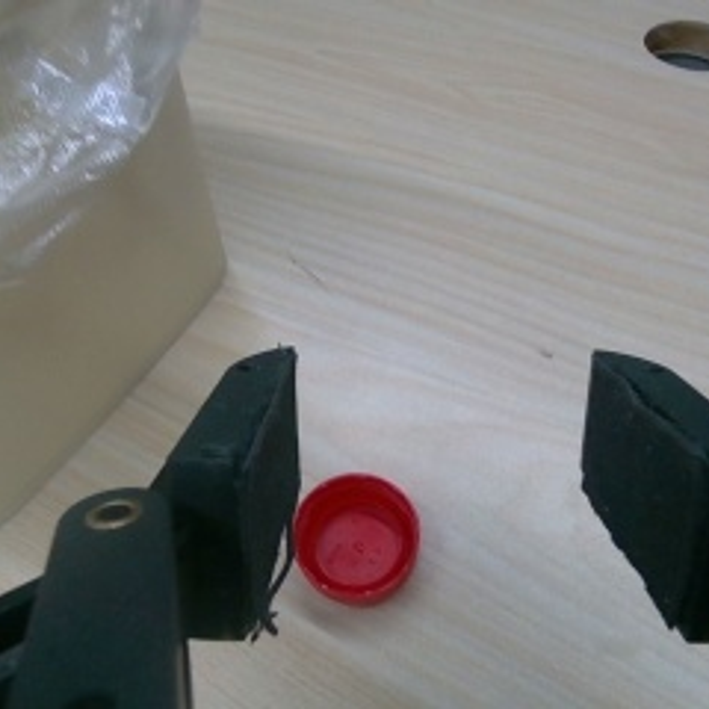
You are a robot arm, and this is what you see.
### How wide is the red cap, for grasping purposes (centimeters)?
3 cm

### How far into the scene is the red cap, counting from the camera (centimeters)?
17 cm

